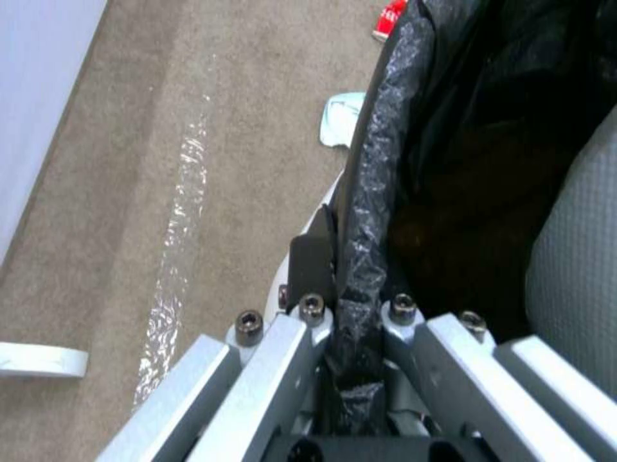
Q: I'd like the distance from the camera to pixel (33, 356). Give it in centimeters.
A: Around 38.2 cm.
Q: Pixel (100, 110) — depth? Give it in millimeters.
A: Roughly 565 mm.
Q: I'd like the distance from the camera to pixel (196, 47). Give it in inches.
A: 25.7 in.
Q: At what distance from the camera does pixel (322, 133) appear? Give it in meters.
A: 0.621 m from the camera.
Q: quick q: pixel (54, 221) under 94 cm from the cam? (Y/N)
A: Y.
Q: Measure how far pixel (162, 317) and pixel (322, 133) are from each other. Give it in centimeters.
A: Approximately 37.7 cm.
